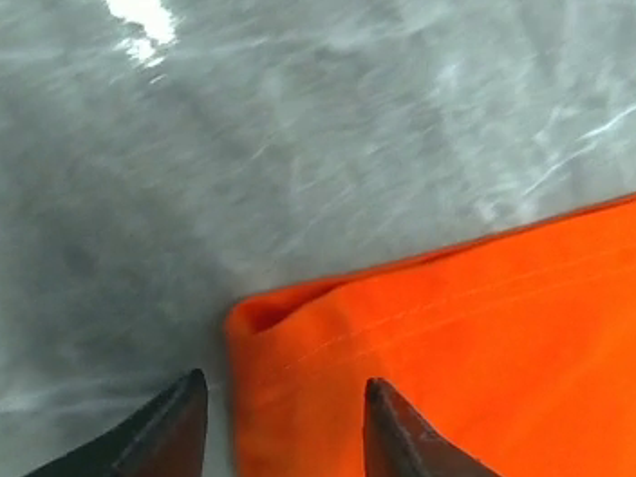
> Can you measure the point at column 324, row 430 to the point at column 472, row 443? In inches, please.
1.6
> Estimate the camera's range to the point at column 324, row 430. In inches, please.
6.4
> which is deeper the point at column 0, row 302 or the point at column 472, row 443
point at column 472, row 443
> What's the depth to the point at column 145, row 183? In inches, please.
5.3
